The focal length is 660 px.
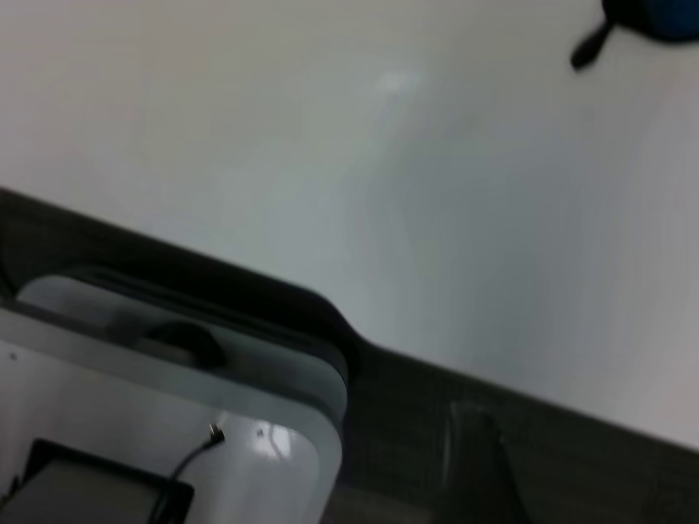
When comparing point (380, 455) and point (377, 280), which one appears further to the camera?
point (380, 455)

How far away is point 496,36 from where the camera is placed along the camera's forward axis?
0.436m

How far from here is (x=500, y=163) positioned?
1.479 ft

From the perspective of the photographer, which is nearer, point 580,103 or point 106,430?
point 580,103

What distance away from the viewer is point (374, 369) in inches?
48.78

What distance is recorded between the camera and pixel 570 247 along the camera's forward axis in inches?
18.15

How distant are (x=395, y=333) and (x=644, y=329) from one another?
0.175m

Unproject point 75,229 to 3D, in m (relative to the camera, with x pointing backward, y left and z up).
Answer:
(-1.146, 0.458, 0.065)

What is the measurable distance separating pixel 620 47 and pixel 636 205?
0.343 ft

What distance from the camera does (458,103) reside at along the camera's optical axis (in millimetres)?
444

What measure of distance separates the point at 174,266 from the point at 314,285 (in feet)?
2.336

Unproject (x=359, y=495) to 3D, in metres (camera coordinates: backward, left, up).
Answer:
(-1.304, -0.032, -0.445)

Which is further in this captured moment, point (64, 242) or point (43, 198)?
point (64, 242)

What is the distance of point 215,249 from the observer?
467 mm

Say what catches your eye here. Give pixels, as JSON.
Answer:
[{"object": "cable", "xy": [215, 437]}]

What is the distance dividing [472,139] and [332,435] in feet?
1.385

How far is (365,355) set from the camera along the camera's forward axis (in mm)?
1236

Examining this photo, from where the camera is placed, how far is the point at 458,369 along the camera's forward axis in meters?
0.482
